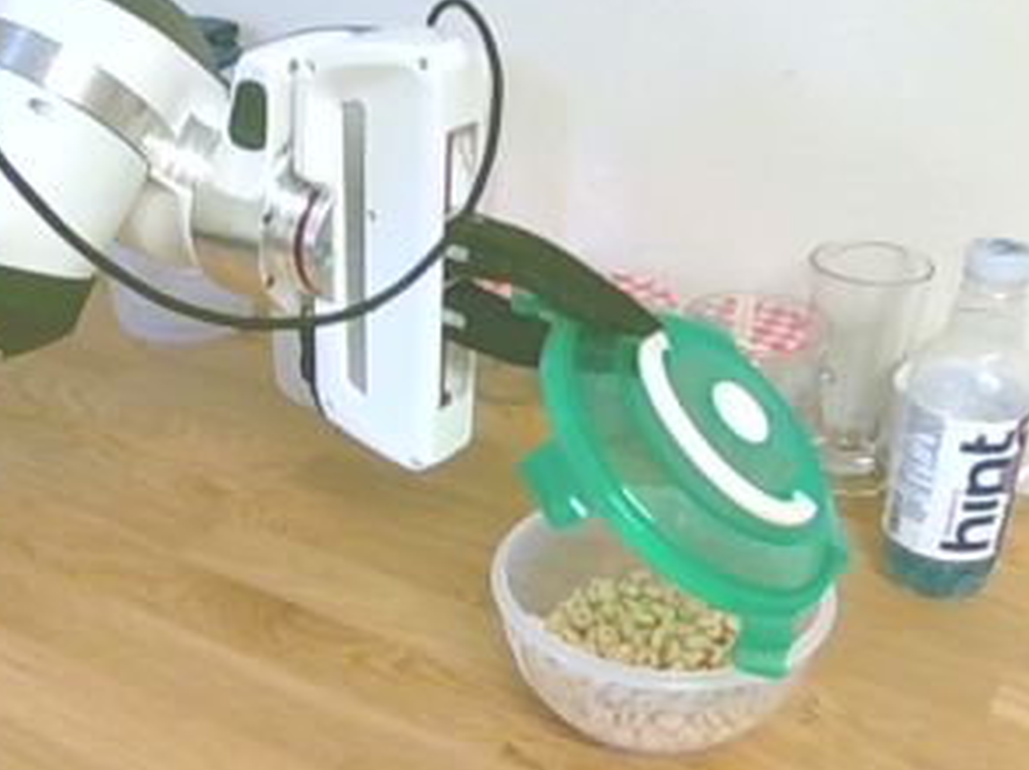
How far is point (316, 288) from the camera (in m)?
0.621
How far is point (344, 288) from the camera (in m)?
0.626
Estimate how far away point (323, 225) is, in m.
0.608
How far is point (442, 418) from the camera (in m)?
0.634
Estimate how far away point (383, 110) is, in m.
0.563
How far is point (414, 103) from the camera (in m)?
0.551
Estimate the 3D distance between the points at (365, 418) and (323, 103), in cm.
15.1
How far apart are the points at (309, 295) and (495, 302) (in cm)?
10.6
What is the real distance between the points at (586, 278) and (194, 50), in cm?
21.0
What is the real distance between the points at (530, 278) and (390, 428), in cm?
11.9
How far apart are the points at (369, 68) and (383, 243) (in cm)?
7.7
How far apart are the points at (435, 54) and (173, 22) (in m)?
0.131
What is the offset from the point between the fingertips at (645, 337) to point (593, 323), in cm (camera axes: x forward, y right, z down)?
-0.1, -2.2, -0.6
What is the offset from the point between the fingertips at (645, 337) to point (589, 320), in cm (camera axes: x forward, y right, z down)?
0.0, -2.3, -0.7
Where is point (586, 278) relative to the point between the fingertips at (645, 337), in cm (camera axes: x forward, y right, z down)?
0.9, -2.3, -2.6
